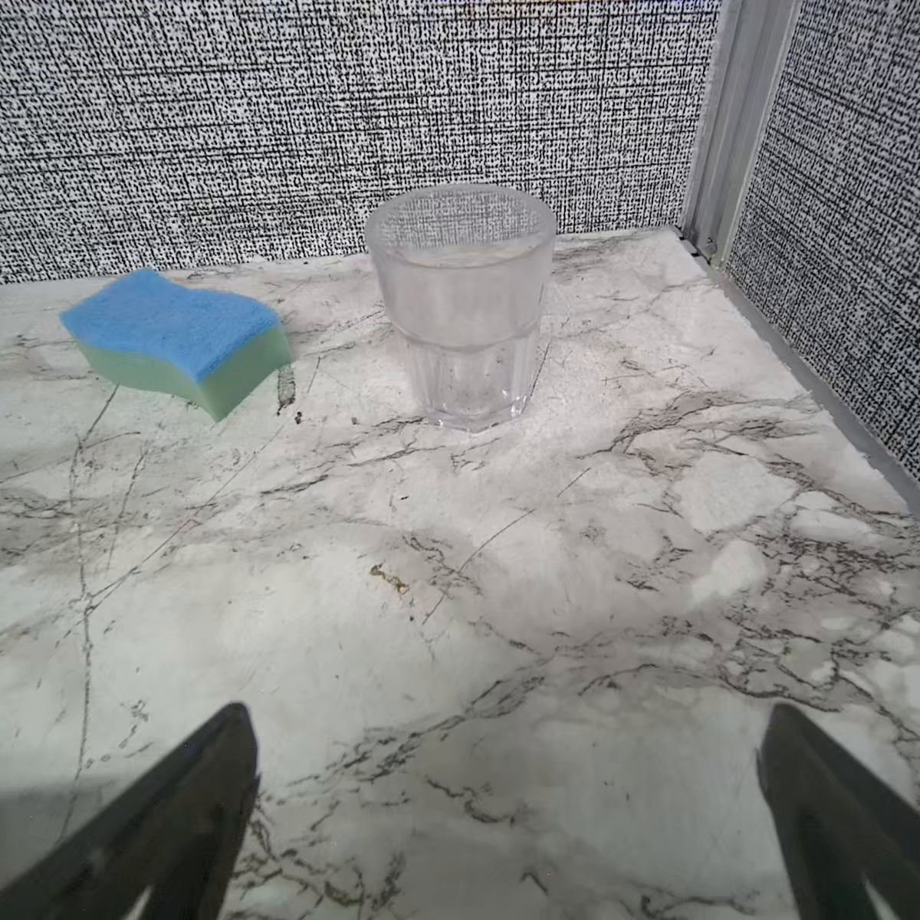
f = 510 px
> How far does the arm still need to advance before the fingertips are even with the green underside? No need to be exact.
20 centimetres
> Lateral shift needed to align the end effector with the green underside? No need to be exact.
Left: 20 centimetres
